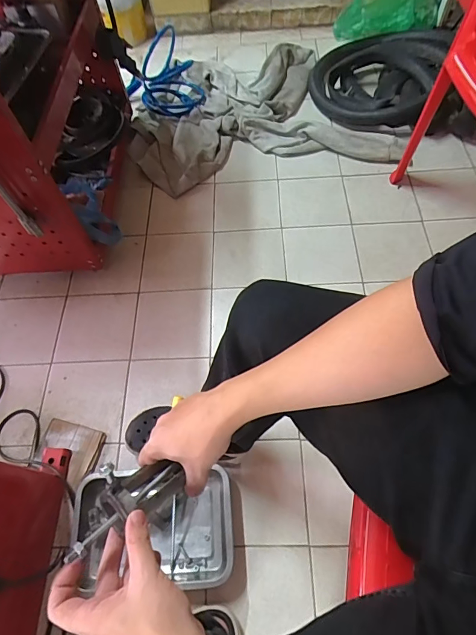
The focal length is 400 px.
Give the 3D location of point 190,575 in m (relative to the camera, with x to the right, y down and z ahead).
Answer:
(-0.090, 0.490, 0.753)

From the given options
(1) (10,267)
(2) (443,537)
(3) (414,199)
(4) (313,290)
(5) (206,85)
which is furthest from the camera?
(5) (206,85)

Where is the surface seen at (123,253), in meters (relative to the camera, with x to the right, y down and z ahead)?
(-0.338, -0.190, 1.176)

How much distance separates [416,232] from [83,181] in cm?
97.9

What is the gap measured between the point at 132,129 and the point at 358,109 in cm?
79.0

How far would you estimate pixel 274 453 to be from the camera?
851 mm

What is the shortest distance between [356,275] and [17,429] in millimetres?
933

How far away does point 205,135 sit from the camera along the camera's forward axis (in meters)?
1.38

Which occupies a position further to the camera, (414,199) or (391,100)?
(391,100)

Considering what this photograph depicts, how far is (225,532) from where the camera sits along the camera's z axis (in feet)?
2.55

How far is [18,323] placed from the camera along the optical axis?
1.09 m

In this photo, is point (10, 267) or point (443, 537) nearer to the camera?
point (443, 537)

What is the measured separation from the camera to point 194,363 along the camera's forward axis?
98.0 cm

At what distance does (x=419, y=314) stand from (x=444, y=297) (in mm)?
23

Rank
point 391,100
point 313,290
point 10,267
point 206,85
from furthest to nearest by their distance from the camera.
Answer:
point 206,85 > point 391,100 > point 10,267 > point 313,290

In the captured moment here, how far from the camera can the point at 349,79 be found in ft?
4.89

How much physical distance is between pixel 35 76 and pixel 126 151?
34.5 centimetres

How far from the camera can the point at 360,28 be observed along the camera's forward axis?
5.314 feet

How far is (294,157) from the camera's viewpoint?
4.352 feet

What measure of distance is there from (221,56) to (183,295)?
126.7 centimetres

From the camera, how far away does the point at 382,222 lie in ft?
3.83

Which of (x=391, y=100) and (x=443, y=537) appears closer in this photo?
(x=443, y=537)

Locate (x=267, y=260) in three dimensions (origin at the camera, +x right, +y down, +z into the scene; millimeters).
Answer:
(83, -161, 1124)
